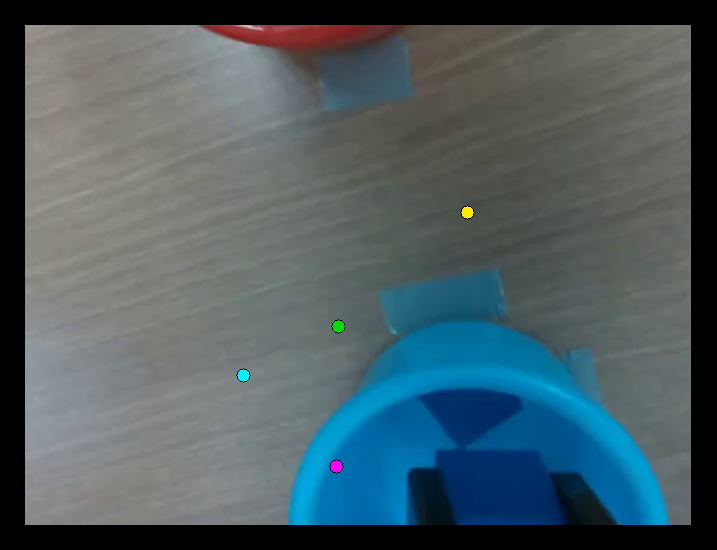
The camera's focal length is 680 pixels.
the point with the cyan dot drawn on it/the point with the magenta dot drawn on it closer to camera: the point with the magenta dot drawn on it
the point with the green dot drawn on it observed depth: 0.25 meters
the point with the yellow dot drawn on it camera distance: 0.24 meters
